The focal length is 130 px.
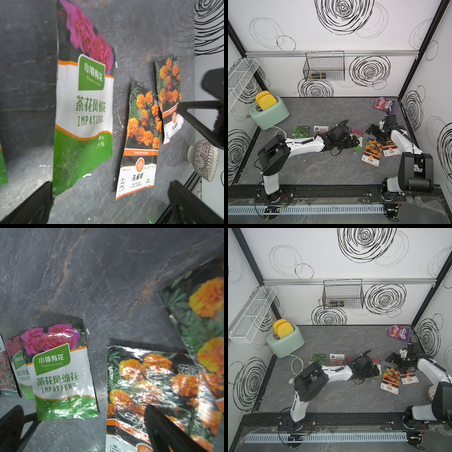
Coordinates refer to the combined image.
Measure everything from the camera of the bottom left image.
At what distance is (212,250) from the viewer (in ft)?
0.384

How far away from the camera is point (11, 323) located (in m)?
0.242

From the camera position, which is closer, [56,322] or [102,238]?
[102,238]

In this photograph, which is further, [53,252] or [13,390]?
[13,390]

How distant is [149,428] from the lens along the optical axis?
98 mm

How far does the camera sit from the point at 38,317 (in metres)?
0.206

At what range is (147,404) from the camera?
6.45 inches

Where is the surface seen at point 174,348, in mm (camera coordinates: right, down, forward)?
(60, 8, 143)

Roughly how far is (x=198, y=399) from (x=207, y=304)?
85 millimetres

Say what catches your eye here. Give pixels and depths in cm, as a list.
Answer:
- seed packets (64, 375): 17.7 cm

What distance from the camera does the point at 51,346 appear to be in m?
0.168

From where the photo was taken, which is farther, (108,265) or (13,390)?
(13,390)

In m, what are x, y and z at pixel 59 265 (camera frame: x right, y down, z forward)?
(-0.075, -0.100, 0.168)

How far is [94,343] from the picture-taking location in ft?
0.577

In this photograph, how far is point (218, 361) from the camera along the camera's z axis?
0.129 meters

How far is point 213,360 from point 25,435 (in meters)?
0.275

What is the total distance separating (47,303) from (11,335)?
0.154m

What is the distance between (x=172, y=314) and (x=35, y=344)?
6.81 inches
